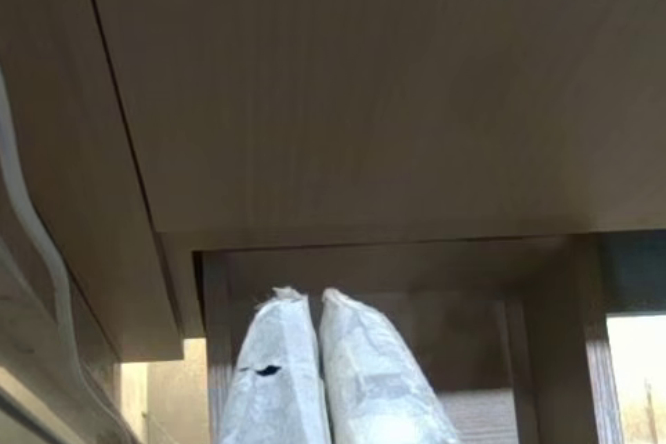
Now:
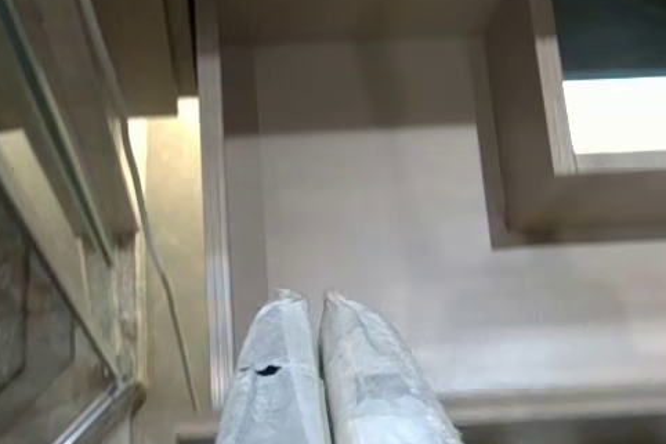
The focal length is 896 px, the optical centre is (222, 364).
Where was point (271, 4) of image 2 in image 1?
[291, 270]
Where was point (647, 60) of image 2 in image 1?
out of view
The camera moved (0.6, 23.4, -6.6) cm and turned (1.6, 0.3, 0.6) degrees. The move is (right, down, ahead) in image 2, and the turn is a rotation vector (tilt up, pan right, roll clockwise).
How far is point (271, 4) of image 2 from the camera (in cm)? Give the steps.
Match in image 1: (291, 270)
Lens distortion: small
Corrected for the turn = (291, 270) rotated by (-1.6, -0.3, -0.6) degrees = (285, 295)
Shift in y = 295 - 4 = 291 px
Pixels from centre = 295 - 364 = -69 px
Depth = (focal length * move down - pixels from centre * move ahead) / shift = (896 * 23.4 - (-69) * (-6.6)) / 291 = (20966.4 - 455.4) / 291 = 20511 / 291 = 70.5 cm
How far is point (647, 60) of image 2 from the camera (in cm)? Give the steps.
Match in image 1: out of view, so can't triangulate
Depth by eye: about 77.7 cm
